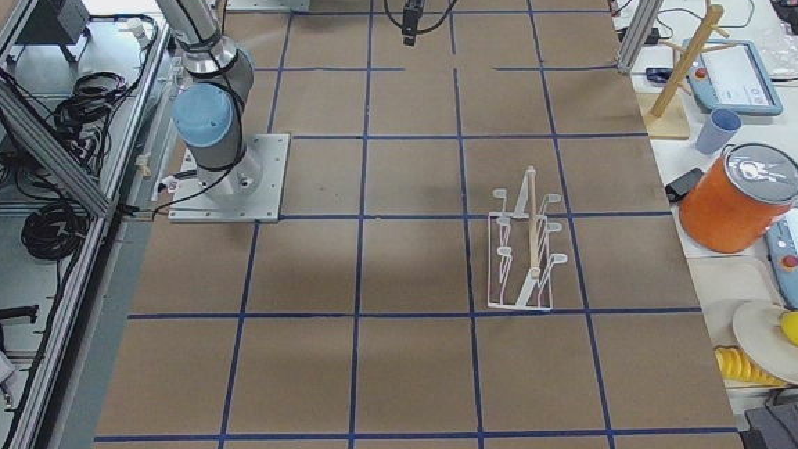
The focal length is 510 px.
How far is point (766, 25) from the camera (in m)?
1.61
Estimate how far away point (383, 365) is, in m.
1.01
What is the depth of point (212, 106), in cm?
103.0
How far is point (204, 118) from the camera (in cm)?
102.0
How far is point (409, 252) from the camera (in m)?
1.14
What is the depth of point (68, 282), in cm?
182.5
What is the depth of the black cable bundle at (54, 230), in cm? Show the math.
True size ≈ 21.9 cm
Endpoints: (40, 256), (67, 203)
Size in the image = √((67 − 40)² + (256 − 203)²) = 59 px
Distance = focal length × true size ÷ size in the image = 510 × 21.9 ÷ 59 = 189.3 cm
